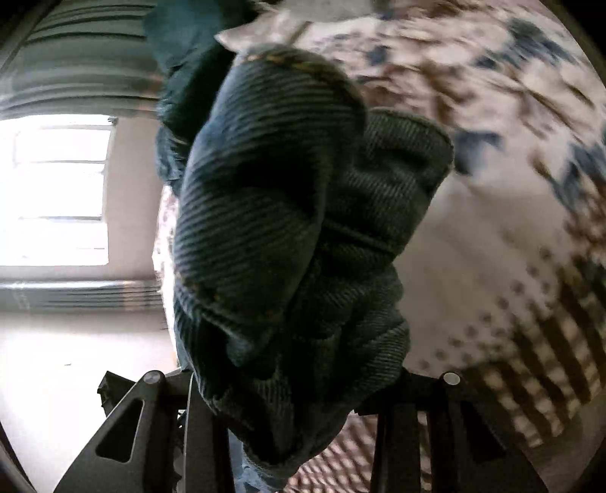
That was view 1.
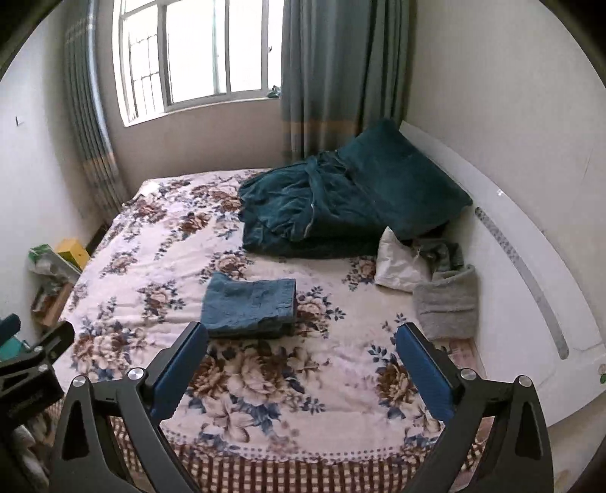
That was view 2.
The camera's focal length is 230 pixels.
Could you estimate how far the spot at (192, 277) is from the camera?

Its depth is about 897 mm.

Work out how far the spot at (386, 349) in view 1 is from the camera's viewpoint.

Around 68 mm.

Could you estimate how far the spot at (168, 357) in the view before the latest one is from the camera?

It's 1930 mm away.

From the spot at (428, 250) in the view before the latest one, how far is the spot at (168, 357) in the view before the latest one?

About 2521 mm.

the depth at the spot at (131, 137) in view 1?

Looks like 1181 mm.

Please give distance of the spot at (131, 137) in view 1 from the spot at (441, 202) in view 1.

approx 1893 mm

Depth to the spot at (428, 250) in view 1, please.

The spot at (428, 250) in view 1 sits about 136 mm away.

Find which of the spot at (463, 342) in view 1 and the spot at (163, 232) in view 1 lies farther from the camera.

My answer is the spot at (163, 232) in view 1.

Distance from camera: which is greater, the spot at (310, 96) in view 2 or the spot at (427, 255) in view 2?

My answer is the spot at (310, 96) in view 2.

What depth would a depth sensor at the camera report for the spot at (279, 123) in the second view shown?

It's roughly 1572 mm from the lens.

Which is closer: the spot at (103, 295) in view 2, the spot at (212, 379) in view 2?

Should be the spot at (212, 379) in view 2.

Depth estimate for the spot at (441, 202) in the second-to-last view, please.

The camera is 128 mm from the spot at (441, 202) in the second-to-last view.

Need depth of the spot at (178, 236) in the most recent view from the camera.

It's 1074 mm away.

